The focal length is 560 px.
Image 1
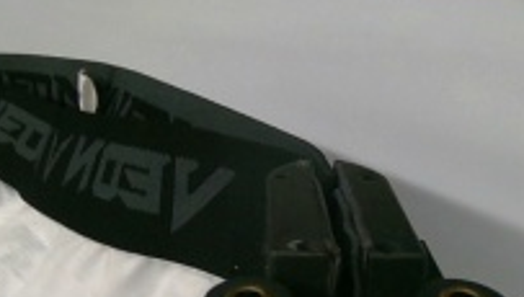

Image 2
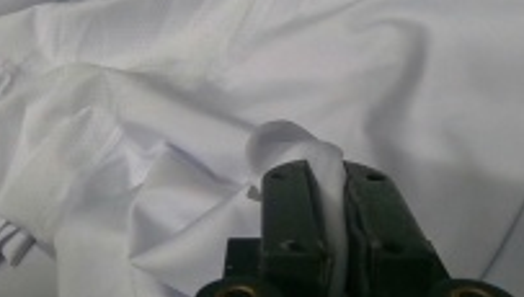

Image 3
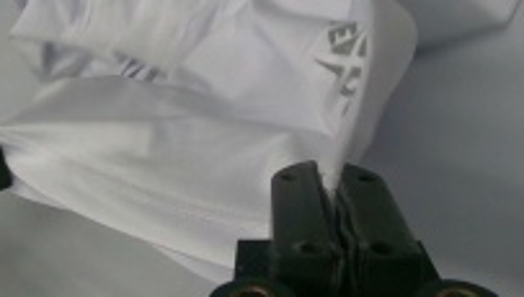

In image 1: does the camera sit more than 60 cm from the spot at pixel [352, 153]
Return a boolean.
False
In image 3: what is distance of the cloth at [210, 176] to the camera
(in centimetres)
About 16.6 cm.
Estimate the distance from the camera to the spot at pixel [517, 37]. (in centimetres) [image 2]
Looks like 18.1 cm.
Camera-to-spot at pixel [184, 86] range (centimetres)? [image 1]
31.6 cm from the camera.
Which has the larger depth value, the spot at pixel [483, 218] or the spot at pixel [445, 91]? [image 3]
The spot at pixel [445, 91] is farther.
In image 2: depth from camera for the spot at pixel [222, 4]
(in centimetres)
Close to 27.2 cm.
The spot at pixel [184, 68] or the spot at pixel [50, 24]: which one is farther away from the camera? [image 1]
I'd go with the spot at pixel [50, 24].
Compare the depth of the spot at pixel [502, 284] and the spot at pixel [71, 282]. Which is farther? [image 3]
Looks like the spot at pixel [71, 282].
